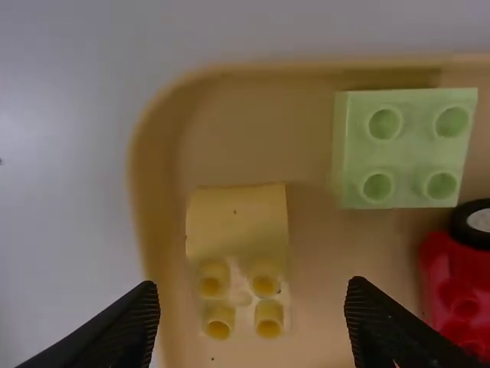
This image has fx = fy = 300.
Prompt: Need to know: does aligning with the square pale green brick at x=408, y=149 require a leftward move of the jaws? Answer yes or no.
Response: No

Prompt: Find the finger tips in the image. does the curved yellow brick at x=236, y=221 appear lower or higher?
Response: The curved yellow brick at x=236, y=221 is higher in the image.

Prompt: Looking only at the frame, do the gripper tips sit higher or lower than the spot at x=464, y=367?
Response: The gripper tips are higher in the frame.

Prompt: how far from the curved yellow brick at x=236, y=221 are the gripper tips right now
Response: Looks like 2.5 centimeters.

